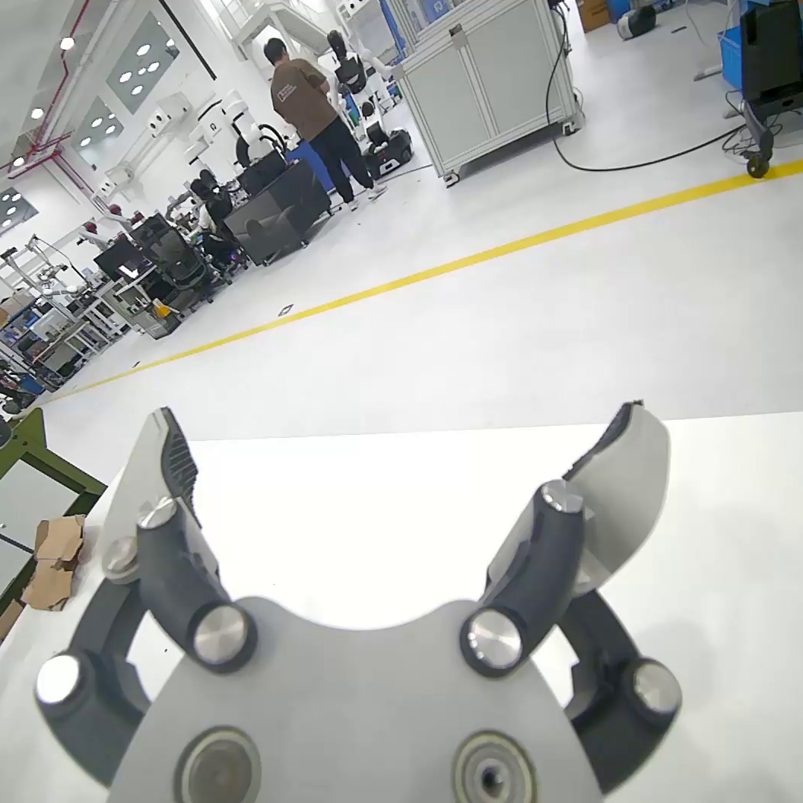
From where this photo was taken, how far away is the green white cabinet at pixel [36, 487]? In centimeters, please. 102 cm
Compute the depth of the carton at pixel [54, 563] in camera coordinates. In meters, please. 0.54 m
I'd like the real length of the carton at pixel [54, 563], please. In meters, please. 0.15 m
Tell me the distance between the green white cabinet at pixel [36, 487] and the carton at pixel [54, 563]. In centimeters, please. 70 cm
